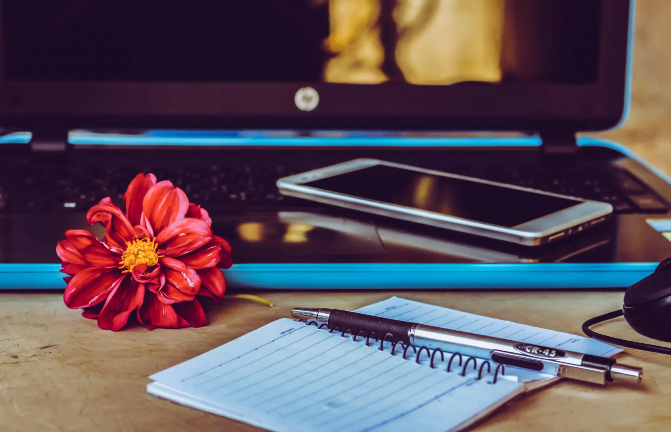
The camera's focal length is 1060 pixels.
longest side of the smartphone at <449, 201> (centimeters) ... 15
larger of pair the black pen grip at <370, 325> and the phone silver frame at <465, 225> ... phone silver frame
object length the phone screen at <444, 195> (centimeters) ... 13
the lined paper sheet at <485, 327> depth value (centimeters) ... 41
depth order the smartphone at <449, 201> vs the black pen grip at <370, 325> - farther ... smartphone
